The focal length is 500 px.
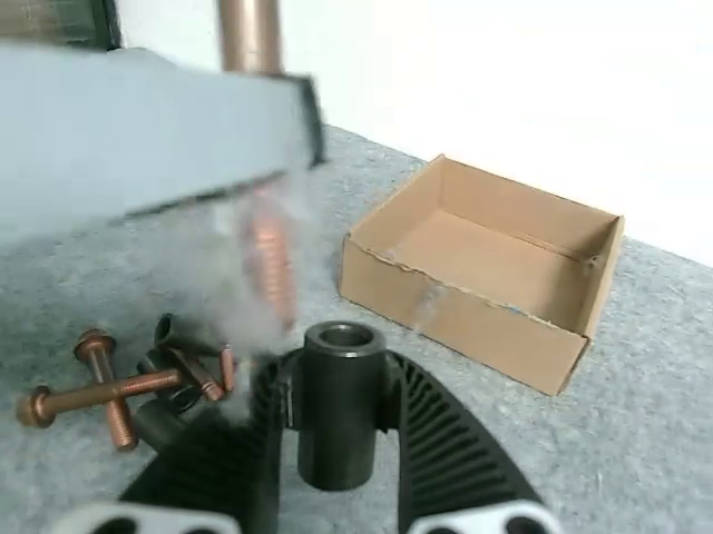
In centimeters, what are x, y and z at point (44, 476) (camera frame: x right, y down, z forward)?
(-14.4, 9.2, 22.1)

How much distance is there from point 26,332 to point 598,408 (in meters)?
0.326

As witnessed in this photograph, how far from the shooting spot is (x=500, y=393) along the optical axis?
0.287 metres

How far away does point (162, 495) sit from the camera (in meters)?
0.075

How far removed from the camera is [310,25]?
51.6 cm

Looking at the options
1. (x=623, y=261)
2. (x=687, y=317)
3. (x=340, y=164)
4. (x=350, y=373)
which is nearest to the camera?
(x=350, y=373)

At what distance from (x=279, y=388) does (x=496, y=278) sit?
28.9 centimetres

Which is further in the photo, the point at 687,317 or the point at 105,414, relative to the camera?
the point at 687,317

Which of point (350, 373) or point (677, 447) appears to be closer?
point (350, 373)

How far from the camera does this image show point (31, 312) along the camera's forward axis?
11.62 inches

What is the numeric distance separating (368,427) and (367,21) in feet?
1.502

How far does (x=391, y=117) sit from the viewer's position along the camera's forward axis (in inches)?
20.31

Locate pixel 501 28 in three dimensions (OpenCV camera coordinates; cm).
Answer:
(11.0, -19.9, 41.8)

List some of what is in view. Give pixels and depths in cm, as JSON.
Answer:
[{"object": "black sleeve", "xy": [337, 406], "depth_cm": 10.5}]

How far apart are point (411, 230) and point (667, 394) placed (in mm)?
203

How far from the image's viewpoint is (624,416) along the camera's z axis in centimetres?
28.4

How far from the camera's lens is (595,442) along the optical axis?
10.58 inches

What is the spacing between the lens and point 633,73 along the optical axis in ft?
1.261
